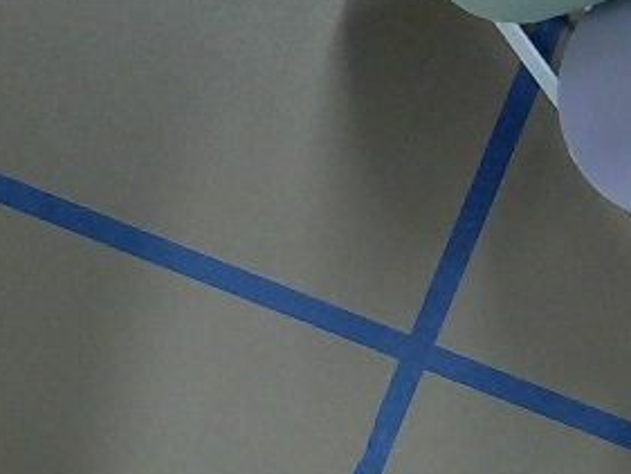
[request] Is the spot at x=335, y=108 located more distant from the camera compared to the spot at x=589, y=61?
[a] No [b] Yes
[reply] b
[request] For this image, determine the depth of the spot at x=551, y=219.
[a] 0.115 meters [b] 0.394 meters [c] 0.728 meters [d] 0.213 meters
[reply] b
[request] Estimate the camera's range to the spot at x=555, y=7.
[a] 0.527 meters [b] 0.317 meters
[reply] b
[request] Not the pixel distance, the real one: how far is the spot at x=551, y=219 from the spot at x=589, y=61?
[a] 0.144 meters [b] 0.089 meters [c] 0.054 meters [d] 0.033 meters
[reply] b
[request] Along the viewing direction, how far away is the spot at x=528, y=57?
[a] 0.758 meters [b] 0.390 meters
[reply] b
